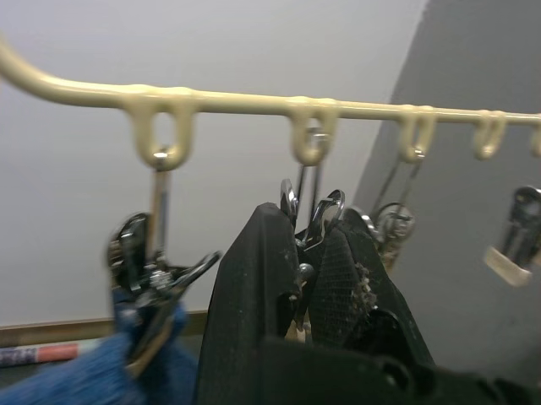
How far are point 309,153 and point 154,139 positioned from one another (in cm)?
5.6

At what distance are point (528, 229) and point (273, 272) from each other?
0.147 meters

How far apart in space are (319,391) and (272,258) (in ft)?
0.098

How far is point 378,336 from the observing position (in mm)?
66

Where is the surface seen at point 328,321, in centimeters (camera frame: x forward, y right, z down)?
(7.5, 1.3, 2.7)

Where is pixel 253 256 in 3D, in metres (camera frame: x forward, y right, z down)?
(0.072, -0.004, 0.012)

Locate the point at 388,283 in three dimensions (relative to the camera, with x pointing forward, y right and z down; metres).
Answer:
(0.071, 0.026, 0.018)

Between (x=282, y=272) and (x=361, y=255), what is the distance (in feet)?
0.068

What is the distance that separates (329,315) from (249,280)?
0.87 inches

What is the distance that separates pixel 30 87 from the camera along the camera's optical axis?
0.091 meters

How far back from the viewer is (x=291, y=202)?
4.25 inches

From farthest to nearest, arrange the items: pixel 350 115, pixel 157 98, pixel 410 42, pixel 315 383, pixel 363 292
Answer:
pixel 410 42 > pixel 350 115 > pixel 157 98 > pixel 363 292 > pixel 315 383

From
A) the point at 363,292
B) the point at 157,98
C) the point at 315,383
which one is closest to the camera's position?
the point at 315,383

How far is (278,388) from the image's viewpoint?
45mm

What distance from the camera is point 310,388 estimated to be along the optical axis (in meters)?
0.045

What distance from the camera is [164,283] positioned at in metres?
0.118

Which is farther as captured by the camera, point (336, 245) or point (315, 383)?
point (336, 245)

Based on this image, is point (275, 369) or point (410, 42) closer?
point (275, 369)

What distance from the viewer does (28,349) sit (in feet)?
2.743

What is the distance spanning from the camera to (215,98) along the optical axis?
0.107 m

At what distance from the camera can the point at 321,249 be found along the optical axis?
0.304 feet

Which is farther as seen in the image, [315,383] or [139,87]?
[139,87]

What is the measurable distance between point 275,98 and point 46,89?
0.068m
